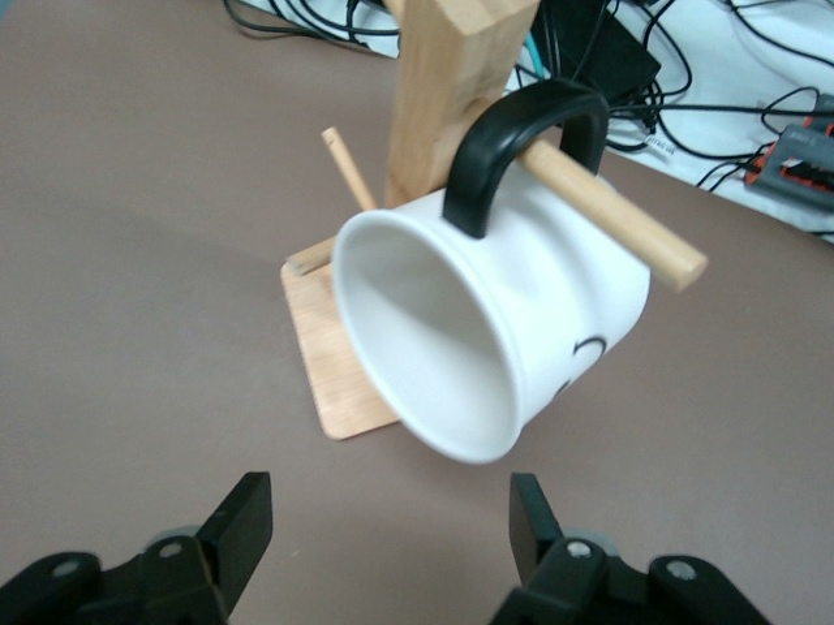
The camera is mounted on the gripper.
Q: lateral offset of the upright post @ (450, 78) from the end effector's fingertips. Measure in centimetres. 1.8cm right, roughly.
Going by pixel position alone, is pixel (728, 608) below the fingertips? Yes.
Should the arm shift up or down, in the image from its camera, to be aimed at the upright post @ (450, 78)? It's up.
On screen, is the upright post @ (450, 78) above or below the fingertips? In the 2D image, the upright post @ (450, 78) is above the fingertips.
